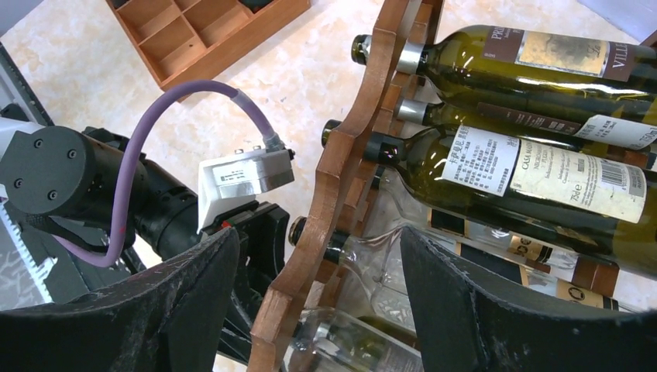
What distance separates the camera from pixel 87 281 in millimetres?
485

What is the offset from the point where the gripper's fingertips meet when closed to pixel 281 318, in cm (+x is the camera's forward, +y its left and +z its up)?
(3.0, 2.1, -4.9)

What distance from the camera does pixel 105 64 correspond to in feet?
1.881

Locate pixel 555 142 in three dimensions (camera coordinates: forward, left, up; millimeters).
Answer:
(283, -193, 39)

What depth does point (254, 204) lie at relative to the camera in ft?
0.885

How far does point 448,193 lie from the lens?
10.28 inches

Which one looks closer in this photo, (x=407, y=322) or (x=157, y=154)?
(x=407, y=322)

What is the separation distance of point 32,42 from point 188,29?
1.096ft

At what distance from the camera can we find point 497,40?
0.266 meters

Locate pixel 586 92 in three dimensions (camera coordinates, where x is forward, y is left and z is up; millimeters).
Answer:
(244, -190, 71)

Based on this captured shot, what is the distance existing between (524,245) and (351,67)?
329mm

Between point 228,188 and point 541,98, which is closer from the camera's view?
point 228,188

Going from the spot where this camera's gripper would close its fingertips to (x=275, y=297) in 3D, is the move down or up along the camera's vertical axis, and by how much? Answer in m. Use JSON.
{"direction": "down", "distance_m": 0.039}

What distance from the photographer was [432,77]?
303 mm

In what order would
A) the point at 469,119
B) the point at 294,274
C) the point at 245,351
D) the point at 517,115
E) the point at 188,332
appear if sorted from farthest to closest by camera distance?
the point at 469,119
the point at 517,115
the point at 245,351
the point at 294,274
the point at 188,332

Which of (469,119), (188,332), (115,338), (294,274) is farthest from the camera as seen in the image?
(469,119)

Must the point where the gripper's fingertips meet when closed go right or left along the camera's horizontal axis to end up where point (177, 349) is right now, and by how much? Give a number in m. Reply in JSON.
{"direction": "left", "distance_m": 0.035}

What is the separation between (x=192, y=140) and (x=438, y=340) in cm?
49.1

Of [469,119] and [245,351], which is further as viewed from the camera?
[469,119]

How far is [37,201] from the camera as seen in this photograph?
200 mm

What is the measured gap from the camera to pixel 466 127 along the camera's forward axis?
0.267m

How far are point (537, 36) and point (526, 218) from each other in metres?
0.145

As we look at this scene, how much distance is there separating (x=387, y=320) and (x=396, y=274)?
5.3 centimetres

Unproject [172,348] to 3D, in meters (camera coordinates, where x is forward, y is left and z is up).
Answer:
(0.083, 0.039, -0.040)

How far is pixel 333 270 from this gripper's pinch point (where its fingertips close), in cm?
15.4

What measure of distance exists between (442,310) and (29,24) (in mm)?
865

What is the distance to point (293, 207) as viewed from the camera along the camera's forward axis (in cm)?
46.2
